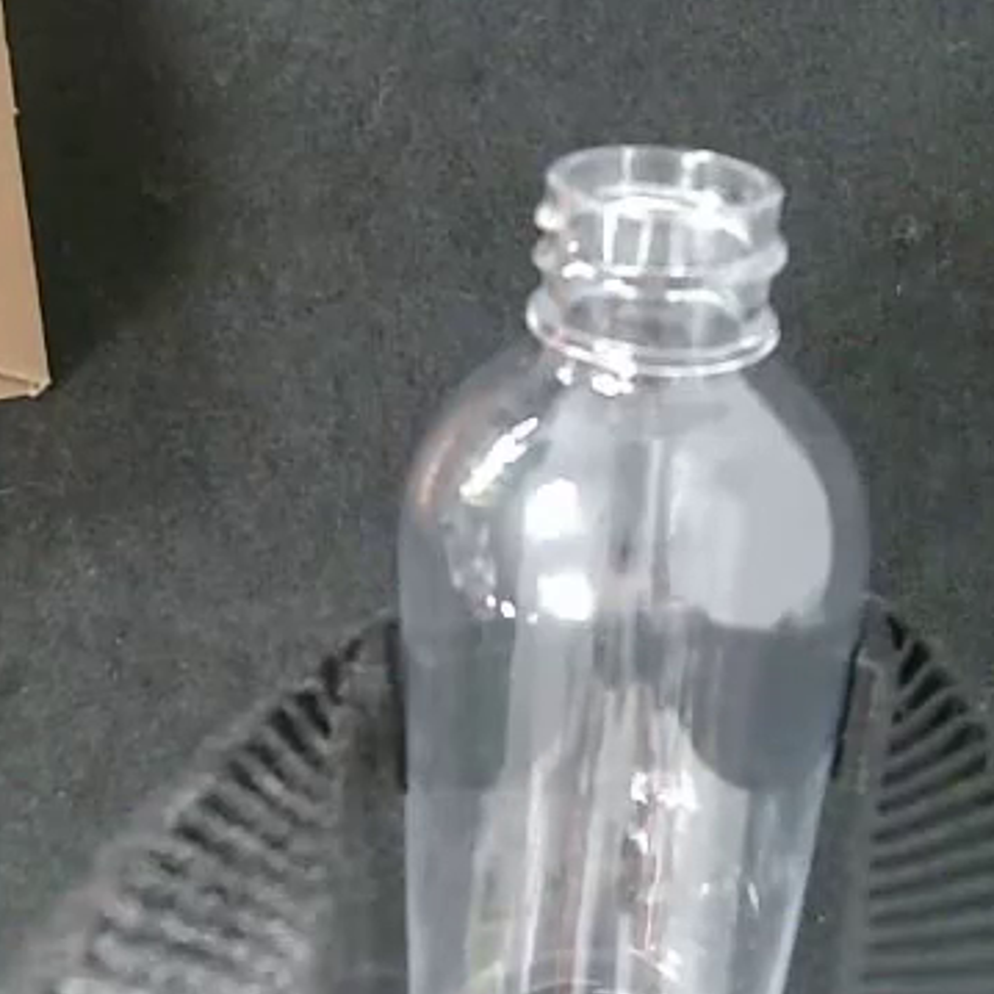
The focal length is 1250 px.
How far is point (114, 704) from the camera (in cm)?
22.0
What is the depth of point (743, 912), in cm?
12.6
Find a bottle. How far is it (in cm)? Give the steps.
Pixel: (635, 532)
Endpoints: (405, 658), (851, 658)
Size in pixels = 851 − 405 = 446 px
Real size ≈ 4.4 cm
Distance = focal length × real size / size in pixels = 1250 × 4.4 / 446 = 12.3 cm
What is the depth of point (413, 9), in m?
0.22
